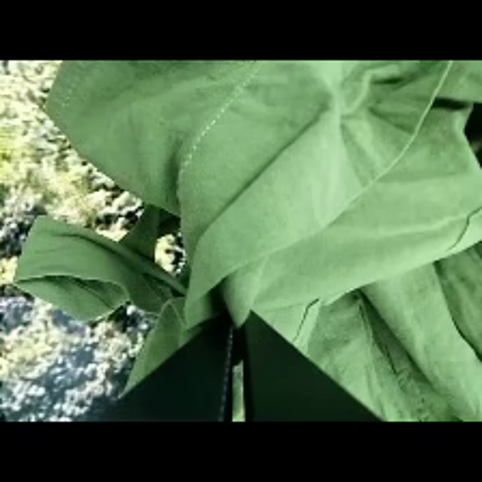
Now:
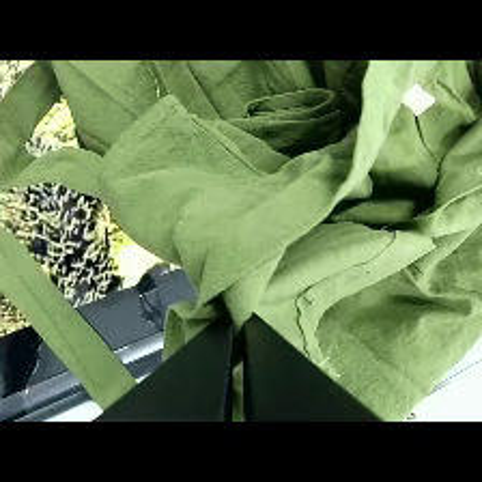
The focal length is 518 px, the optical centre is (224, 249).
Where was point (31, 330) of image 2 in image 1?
out of view
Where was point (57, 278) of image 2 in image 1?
out of view
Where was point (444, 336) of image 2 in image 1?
out of view
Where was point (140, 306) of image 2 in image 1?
out of view
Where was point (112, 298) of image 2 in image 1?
out of view
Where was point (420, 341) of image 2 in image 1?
out of view
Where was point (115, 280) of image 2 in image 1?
out of view
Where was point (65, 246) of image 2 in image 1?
out of view
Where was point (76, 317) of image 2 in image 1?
out of view
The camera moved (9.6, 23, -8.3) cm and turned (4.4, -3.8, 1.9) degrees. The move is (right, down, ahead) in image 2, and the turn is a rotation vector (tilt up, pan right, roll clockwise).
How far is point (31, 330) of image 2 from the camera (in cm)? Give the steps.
In image 1: out of view, so can't triangulate
Depth: about 36.0 cm
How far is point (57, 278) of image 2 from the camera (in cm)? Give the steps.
In image 1: out of view, so can't triangulate
Depth: about 36.2 cm
